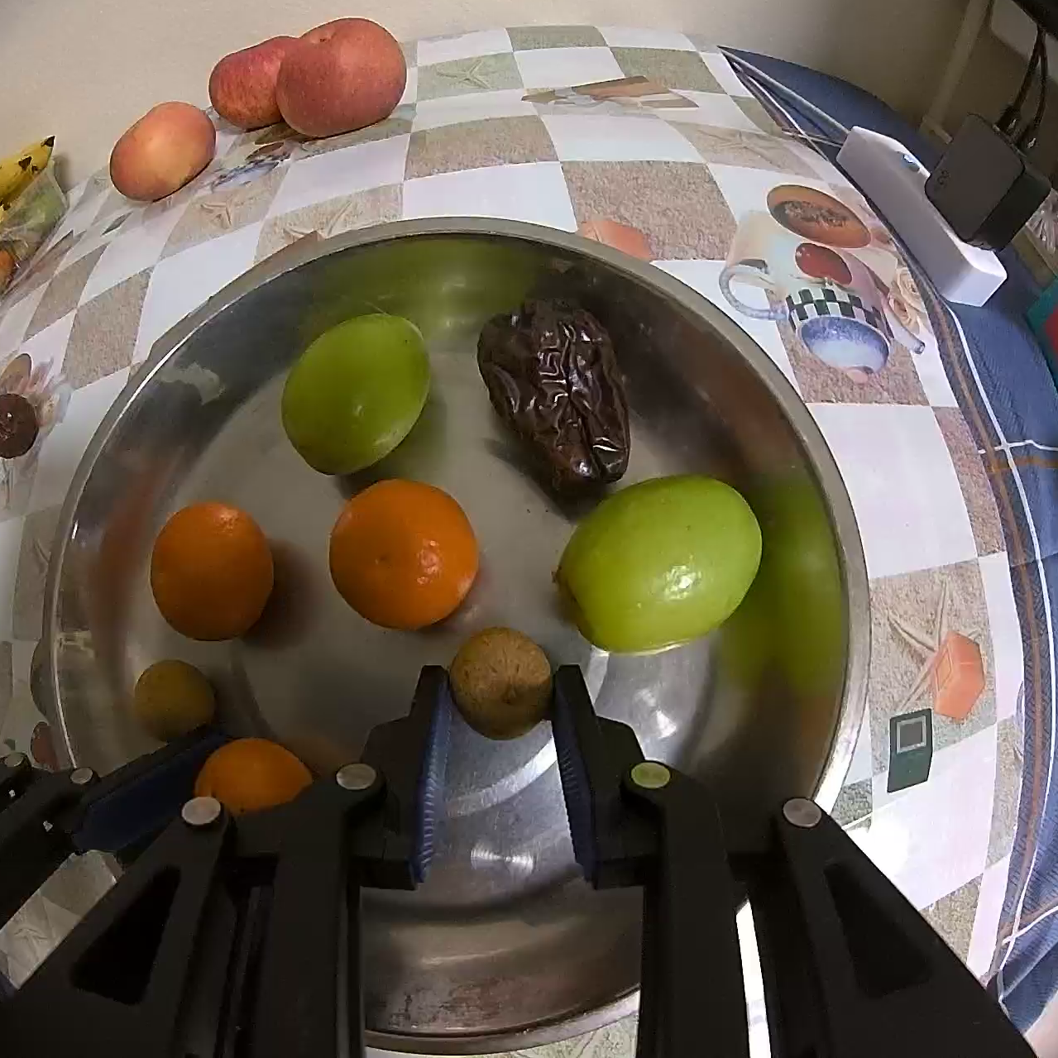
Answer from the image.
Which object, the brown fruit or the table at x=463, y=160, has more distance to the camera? The table
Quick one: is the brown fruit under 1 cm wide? No
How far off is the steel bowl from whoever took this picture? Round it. 10 cm
